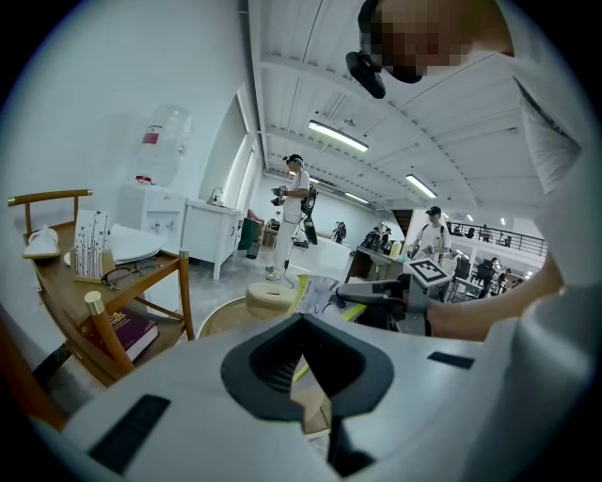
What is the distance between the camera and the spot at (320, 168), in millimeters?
4793 millimeters
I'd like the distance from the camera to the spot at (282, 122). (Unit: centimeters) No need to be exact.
276 centimeters
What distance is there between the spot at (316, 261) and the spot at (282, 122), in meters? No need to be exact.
3.62 meters
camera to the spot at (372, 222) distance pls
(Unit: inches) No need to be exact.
206 inches
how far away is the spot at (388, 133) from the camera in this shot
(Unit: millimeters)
2081 millimeters
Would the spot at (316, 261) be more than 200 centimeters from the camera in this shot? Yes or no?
yes
